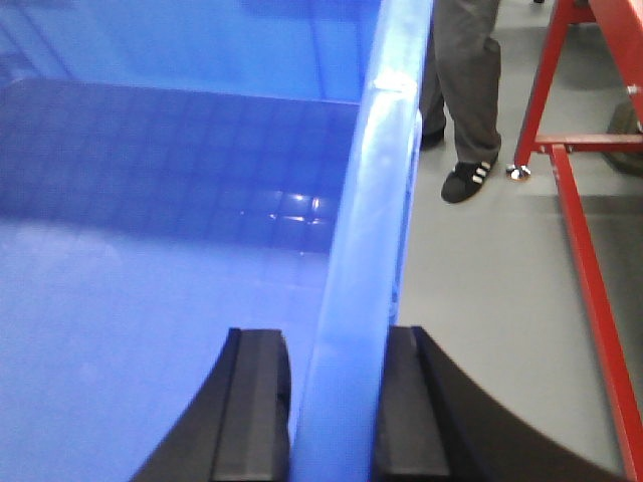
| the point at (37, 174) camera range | 34.7cm |
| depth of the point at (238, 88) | 34.1cm |
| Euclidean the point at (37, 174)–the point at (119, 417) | 19.0cm |
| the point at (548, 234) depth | 124.0cm |
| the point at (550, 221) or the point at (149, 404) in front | The point at (149, 404) |
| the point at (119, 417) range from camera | 25.0cm |
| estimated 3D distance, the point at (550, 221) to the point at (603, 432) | 50.8cm |
